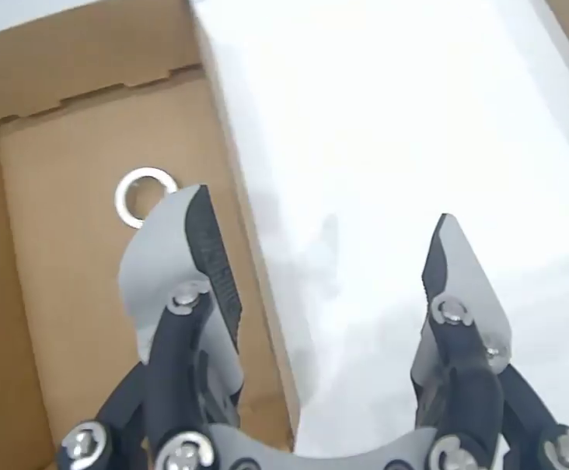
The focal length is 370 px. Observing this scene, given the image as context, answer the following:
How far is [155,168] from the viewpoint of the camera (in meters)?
0.303

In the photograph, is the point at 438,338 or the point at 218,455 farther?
the point at 438,338

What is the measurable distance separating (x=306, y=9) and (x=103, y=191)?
0.740 ft

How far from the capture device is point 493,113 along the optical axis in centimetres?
28.3

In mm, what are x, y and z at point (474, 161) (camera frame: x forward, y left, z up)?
(283, -149, 58)

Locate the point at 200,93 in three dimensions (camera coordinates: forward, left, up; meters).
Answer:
(0.302, 0.069, 0.116)

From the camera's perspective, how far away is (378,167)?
289 mm

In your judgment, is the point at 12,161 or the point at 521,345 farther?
the point at 12,161

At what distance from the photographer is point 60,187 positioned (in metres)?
0.310

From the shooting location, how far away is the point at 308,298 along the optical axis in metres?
0.290

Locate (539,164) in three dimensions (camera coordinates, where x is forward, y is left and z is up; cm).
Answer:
(27.9, -20.1, 5.5)

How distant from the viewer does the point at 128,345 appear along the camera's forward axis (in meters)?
0.301

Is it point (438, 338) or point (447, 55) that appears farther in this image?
point (447, 55)

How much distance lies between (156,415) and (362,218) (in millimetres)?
239

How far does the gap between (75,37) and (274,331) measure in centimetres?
24.7

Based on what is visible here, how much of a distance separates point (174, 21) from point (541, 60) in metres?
0.286

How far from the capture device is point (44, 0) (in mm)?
523

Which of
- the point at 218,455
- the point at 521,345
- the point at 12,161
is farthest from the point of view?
the point at 12,161

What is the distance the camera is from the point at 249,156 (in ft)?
0.974

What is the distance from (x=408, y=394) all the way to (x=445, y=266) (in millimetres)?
212

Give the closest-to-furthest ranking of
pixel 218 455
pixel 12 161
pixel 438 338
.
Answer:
pixel 218 455, pixel 438 338, pixel 12 161

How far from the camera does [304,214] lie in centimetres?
29.2

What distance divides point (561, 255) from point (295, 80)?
0.250 meters
